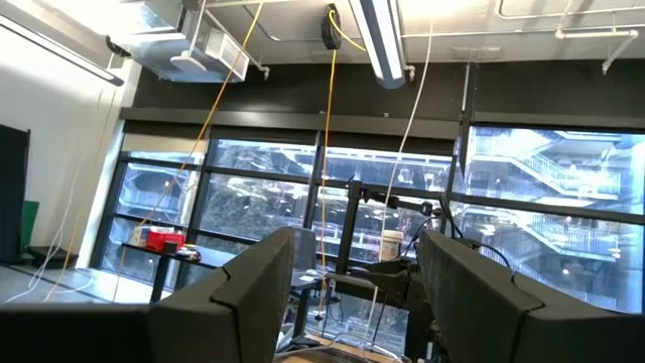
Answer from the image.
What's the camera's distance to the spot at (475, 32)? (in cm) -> 288 cm
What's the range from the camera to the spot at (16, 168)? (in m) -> 4.29 m
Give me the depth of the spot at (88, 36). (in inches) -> 166 in
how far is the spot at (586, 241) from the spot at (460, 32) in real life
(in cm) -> 214 cm
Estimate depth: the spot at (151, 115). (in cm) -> 455 cm
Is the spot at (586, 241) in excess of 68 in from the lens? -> yes
